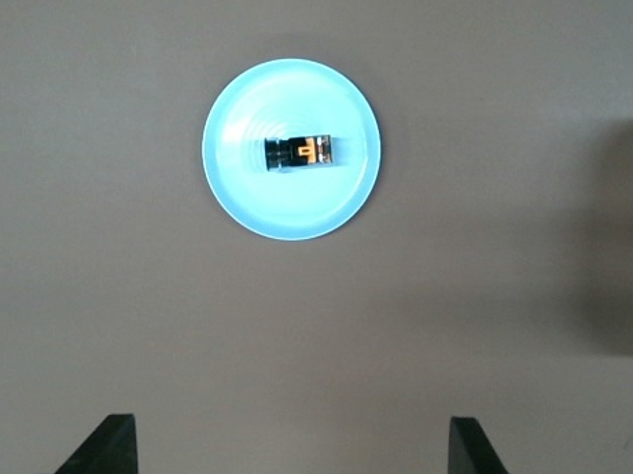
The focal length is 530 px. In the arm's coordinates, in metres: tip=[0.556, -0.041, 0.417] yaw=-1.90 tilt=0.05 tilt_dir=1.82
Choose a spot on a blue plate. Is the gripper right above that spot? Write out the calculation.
Blue plate: at (291, 98)
Spot straight below the gripper: (331, 257)
Offset right in the picture ~ -0.037 m
Offset up in the picture ~ 0.171 m
Picture right, in the arm's axes = (cos(yaw), sin(yaw)) = (cos(-1.90), sin(-1.90)) = (-0.323, -0.946)
Picture up, in the arm's axes = (-sin(yaw), cos(yaw)) = (0.946, -0.323)
Move = offset right * picture right + offset up * picture up = -0.037 * (-0.323, -0.946) + 0.171 * (0.946, -0.323) = (0.174, -0.020) m
Target = tip + move = (0.556, -0.041) + (0.174, -0.020) = (0.730, -0.061) m
Distance to move = sqrt(0.174**2 + (-0.020)**2) = 0.175 m
Lined up (within 0.02 m)? 0.175 >= 0.02, so no
